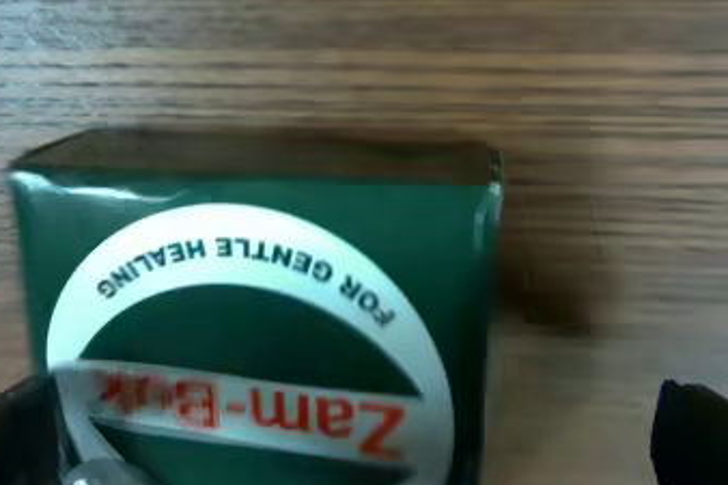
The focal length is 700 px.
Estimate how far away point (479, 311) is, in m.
0.086
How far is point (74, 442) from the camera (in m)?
0.094
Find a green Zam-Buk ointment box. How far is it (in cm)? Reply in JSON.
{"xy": [261, 266], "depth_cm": 8.6}
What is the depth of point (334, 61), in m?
0.106
